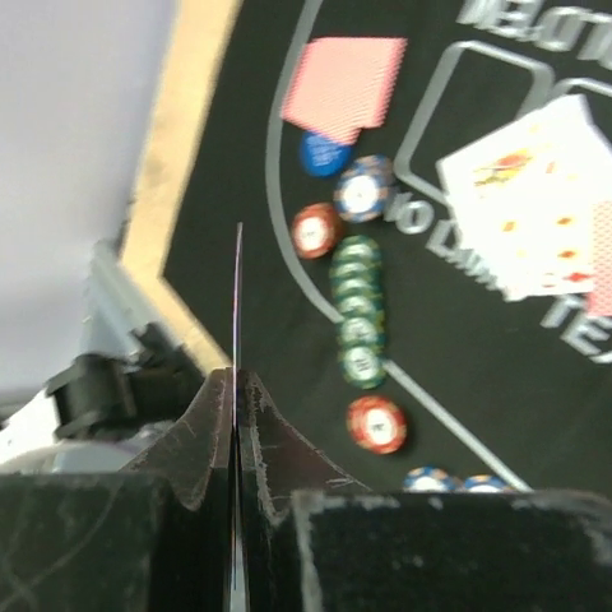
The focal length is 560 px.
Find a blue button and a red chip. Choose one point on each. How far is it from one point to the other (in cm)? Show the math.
Blue button: pixel (323, 153), depth: about 45.3 cm
Red chip: pixel (375, 415), depth: about 41.1 cm
Gap across the image: about 20.9 cm
Depth gap = 45.3 - 41.1 = 4.2 cm
Straight-line distance = sqrt(gap across the image^2 + depth gap^2) = sqrt(20.9^2 + 4.2^2) = 21.3 cm
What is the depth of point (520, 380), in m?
0.338
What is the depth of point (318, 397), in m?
0.481
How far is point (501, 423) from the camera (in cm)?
35.0
